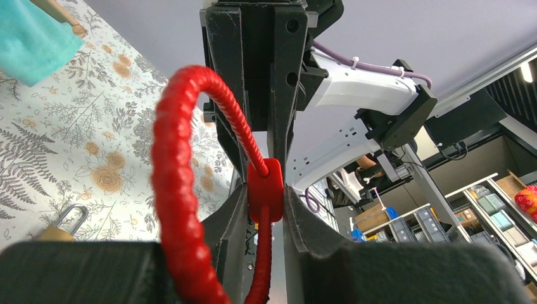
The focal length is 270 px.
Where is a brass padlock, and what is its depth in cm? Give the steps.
Pixel: (58, 232)
Edge pixels: (57, 219), (73, 235)
Size in pixels = √((73 - 57)² + (235 - 219)²) = 23 px
Real size ≈ 2.6 cm
Distance from the camera = focal length × real size / size in pixels = 270 × 2.6 / 23 = 30.5 cm
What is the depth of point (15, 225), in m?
0.295
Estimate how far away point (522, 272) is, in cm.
278.0
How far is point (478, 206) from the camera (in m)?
3.464
